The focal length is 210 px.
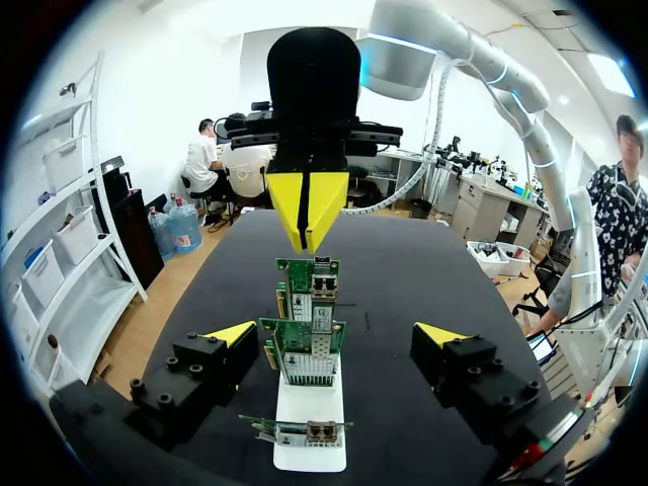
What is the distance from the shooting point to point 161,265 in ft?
4.559

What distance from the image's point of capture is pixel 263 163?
69.41 inches

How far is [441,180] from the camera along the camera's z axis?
2258mm

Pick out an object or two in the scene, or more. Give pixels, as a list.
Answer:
- ports [312,434]

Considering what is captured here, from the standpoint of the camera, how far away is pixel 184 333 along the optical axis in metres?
0.265

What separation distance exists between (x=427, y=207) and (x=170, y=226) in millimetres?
2676

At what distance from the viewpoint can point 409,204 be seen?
9.098 feet

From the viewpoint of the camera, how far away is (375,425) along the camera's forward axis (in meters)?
0.189

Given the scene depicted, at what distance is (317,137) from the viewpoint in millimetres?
147

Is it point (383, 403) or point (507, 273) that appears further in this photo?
point (507, 273)

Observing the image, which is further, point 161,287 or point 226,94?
point 226,94

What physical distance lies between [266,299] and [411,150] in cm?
286.4

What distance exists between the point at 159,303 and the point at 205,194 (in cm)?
128.9

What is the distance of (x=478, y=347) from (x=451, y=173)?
2.605 metres

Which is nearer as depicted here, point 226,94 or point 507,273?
point 507,273

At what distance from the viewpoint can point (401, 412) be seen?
202mm

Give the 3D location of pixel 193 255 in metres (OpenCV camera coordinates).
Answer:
(-1.261, 0.071, 1.623)

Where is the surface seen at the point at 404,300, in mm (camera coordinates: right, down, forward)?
(132, 98, 376)
